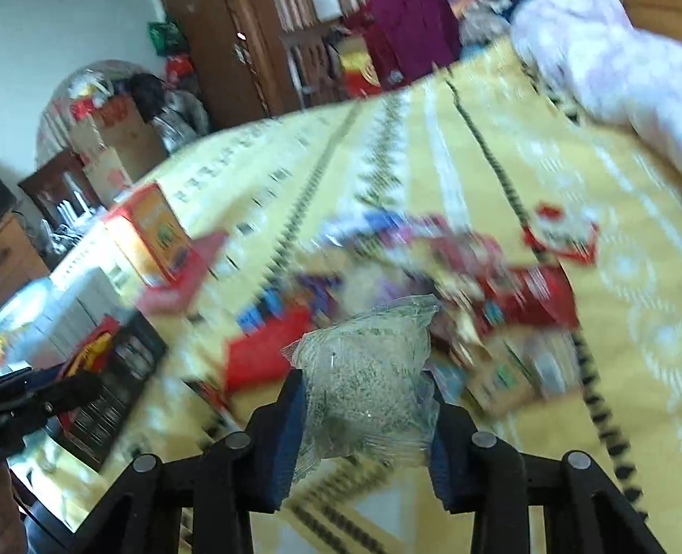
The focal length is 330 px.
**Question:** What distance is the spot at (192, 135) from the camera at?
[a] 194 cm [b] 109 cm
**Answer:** a

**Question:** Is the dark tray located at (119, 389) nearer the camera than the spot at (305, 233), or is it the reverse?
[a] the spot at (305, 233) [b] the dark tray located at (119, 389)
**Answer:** b

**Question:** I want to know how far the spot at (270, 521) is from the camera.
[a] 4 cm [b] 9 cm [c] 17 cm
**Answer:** c

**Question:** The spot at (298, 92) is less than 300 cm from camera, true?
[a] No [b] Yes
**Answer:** b

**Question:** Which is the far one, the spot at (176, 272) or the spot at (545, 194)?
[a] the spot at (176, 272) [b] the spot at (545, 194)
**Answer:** a

